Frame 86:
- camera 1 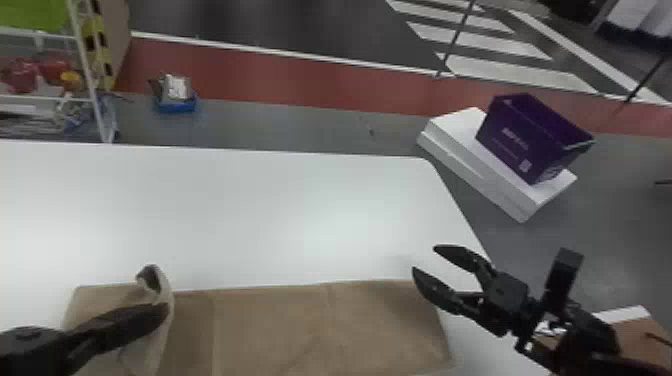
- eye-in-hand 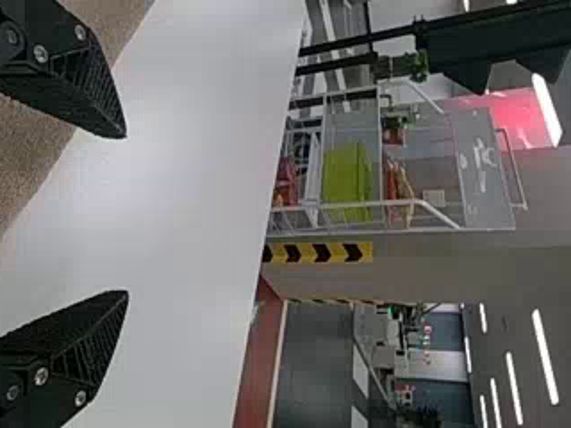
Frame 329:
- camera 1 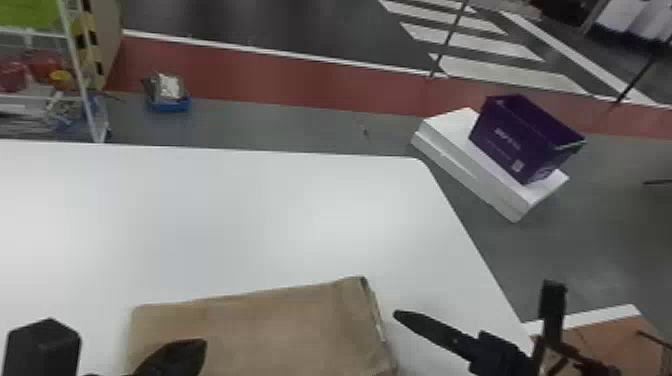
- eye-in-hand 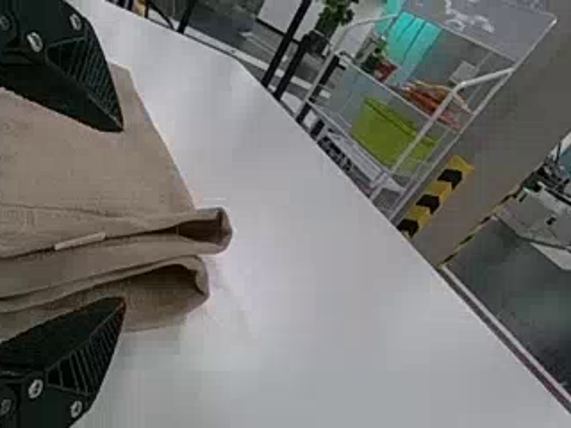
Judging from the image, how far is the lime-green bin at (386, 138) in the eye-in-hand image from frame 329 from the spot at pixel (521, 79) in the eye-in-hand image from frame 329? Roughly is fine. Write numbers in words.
eighty-six centimetres
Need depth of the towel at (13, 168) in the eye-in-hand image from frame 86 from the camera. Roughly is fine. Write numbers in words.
twenty-two centimetres
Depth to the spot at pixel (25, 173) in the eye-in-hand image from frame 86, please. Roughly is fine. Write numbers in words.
twenty-three centimetres
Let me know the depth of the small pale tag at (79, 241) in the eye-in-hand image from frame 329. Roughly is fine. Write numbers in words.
twenty-four centimetres
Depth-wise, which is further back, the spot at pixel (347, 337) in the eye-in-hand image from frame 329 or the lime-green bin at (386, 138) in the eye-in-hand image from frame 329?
the lime-green bin at (386, 138) in the eye-in-hand image from frame 329
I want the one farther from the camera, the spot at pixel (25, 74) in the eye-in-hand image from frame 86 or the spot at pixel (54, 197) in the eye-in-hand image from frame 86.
the spot at pixel (54, 197) in the eye-in-hand image from frame 86
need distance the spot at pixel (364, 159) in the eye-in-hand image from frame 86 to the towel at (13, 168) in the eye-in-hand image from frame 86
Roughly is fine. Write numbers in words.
one hundred seventy-eight centimetres
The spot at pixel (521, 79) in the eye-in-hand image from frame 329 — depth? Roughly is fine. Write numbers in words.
one hundred ninety-nine centimetres
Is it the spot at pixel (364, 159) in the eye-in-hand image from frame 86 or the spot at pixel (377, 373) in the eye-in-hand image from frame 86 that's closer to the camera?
the spot at pixel (364, 159) in the eye-in-hand image from frame 86
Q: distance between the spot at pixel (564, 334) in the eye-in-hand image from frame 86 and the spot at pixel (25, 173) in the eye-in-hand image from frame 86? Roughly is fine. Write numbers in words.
six hundred three centimetres
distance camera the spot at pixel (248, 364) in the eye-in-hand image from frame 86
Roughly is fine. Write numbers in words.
two hundred sixty-seven centimetres
